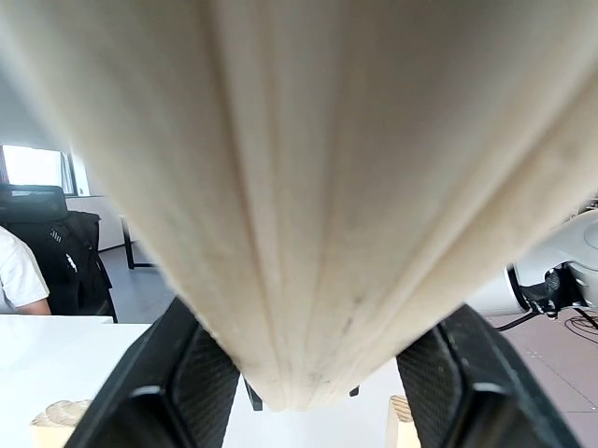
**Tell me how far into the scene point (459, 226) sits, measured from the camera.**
4.5 centimetres.

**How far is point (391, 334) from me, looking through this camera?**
6.3 centimetres.

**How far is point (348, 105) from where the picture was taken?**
3.3 centimetres.

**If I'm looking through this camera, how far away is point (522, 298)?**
24.8 centimetres.

